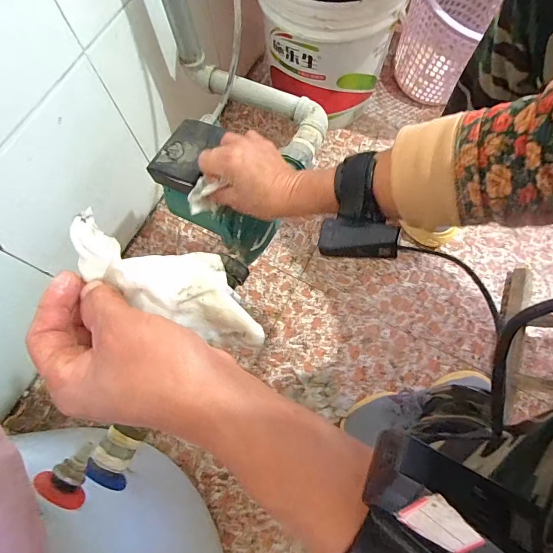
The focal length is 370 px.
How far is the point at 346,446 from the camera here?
0.19 metres

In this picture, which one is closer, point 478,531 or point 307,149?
point 478,531

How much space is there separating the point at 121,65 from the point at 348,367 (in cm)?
57.7

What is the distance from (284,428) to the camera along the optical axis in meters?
0.18

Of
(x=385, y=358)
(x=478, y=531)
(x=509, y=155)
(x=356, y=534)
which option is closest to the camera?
(x=478, y=531)

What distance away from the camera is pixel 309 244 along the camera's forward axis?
696 millimetres

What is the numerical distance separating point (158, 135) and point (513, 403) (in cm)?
74.5

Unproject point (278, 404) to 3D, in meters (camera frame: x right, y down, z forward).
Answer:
(0.001, 0.066, 0.191)

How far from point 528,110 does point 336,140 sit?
56.6 centimetres

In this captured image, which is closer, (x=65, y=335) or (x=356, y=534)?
(x=356, y=534)

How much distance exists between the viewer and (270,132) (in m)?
0.78

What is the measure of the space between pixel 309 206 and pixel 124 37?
0.38 meters

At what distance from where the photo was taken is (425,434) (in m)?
0.38

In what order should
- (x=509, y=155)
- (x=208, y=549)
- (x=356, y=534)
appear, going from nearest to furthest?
(x=356, y=534), (x=509, y=155), (x=208, y=549)

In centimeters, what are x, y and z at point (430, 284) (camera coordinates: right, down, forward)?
(27.9, 1.4, 67.0)

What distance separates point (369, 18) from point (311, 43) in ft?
0.30

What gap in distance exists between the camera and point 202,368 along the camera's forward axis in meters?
0.18

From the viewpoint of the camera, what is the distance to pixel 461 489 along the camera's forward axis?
0.14 m

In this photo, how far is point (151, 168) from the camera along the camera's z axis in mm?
443

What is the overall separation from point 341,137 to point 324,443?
0.70 m

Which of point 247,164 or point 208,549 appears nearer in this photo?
point 247,164

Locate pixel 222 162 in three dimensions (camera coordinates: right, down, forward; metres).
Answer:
(-0.054, -0.114, 0.371)

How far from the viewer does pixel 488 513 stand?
0.14 meters
